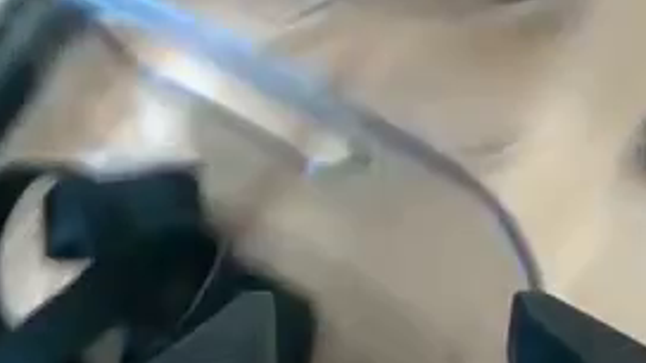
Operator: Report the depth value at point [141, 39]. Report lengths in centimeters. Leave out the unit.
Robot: 26.1
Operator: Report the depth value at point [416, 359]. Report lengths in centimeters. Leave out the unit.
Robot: 21.3
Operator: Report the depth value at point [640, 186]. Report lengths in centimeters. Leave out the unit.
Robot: 21.8
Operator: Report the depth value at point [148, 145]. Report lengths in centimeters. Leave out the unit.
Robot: 24.8
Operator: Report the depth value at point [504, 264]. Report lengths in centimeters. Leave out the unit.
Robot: 21.7
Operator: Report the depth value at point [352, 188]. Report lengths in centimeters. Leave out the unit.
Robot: 23.2
